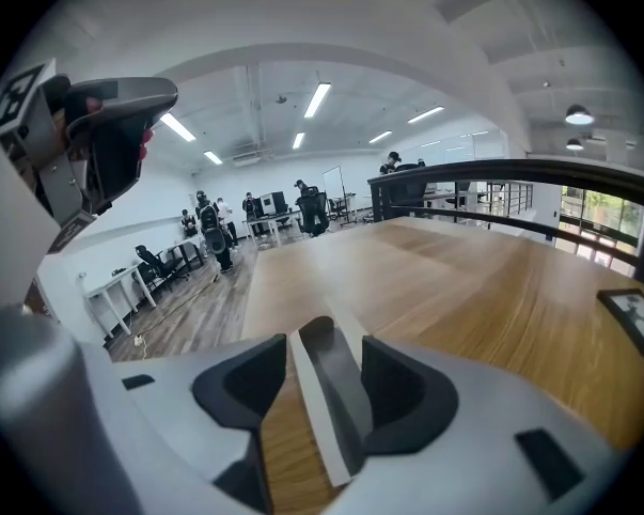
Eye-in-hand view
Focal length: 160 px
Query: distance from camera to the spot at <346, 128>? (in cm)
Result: 492 centimetres
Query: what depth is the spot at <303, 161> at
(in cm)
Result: 565 centimetres
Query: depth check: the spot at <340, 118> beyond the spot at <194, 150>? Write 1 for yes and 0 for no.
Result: 1
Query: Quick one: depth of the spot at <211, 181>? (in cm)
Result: 498 centimetres
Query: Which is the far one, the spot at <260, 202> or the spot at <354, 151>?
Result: the spot at <354, 151>
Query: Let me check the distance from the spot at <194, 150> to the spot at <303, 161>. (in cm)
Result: 378 centimetres
